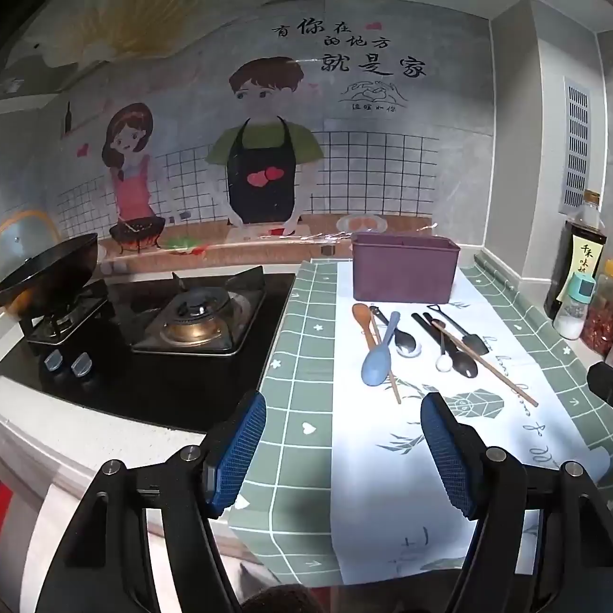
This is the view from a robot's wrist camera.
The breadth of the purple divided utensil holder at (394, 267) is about 18.1 centimeters.
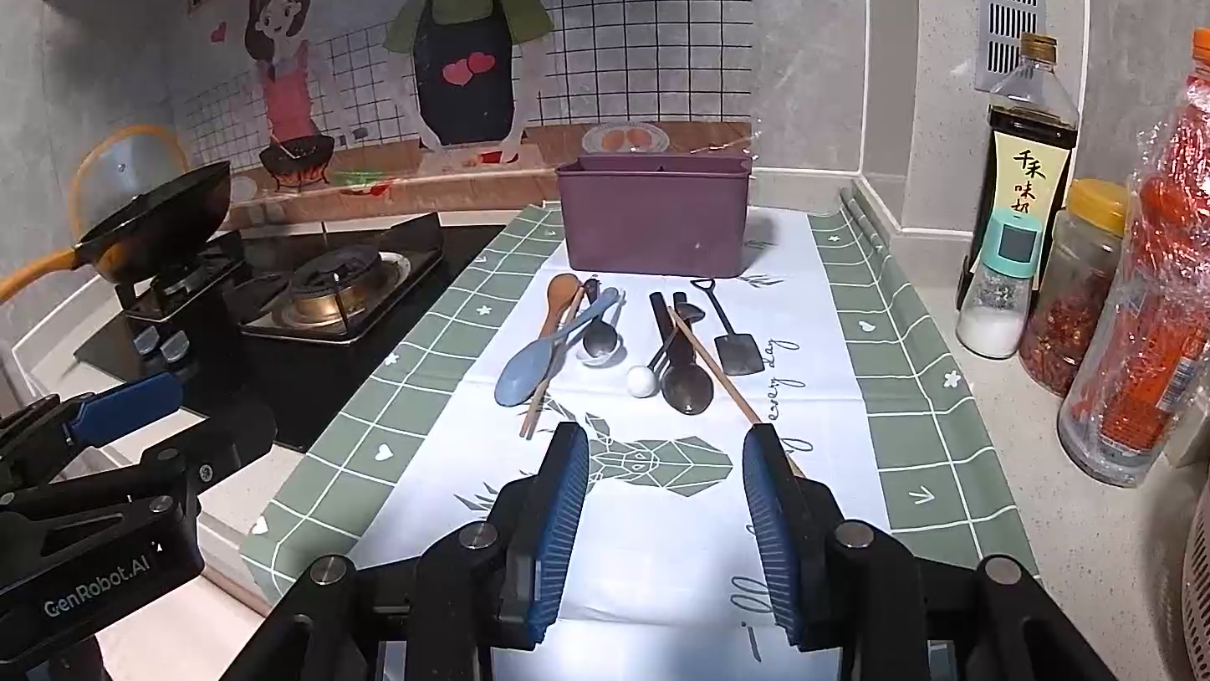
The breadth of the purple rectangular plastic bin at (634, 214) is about 17.9 centimeters.
